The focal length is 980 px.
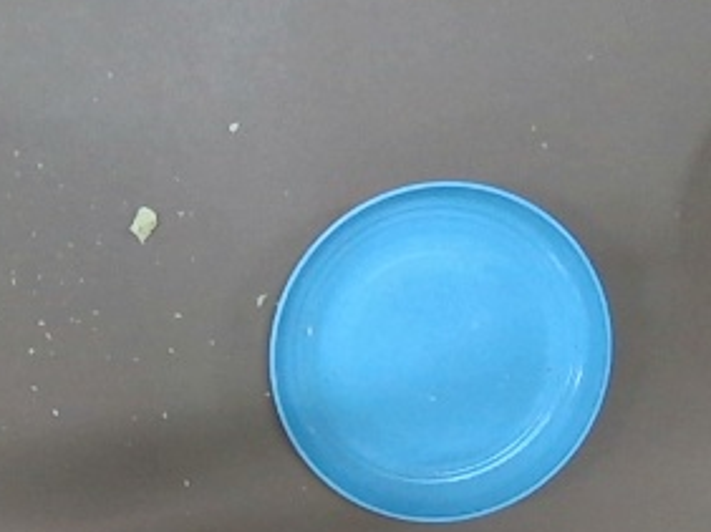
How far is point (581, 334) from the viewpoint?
588 mm

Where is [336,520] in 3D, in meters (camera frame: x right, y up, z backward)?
(-0.012, -0.156, -0.590)

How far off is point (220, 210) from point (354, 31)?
125 mm

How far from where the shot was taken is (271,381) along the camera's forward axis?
0.56 metres

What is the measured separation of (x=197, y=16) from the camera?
55.7 centimetres

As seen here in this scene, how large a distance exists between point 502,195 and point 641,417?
16.6 cm

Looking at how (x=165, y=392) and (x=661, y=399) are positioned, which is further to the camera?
(x=661, y=399)

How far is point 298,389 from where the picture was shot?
568mm

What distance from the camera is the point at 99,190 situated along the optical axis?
55.7cm

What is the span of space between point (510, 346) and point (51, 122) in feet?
0.97

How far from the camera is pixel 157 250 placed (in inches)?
22.19

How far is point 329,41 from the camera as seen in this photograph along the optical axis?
56.8 cm

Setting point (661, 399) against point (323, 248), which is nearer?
point (323, 248)

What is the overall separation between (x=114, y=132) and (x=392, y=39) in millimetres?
165

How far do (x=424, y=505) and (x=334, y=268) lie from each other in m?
0.15

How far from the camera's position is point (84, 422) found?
56.5cm

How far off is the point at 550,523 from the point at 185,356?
0.816 ft

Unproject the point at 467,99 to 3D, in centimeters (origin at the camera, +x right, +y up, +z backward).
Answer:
(6.2, 9.3, -58.1)

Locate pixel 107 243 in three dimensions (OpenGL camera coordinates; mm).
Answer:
(-144, 13, -559)

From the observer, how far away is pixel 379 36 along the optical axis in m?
0.57
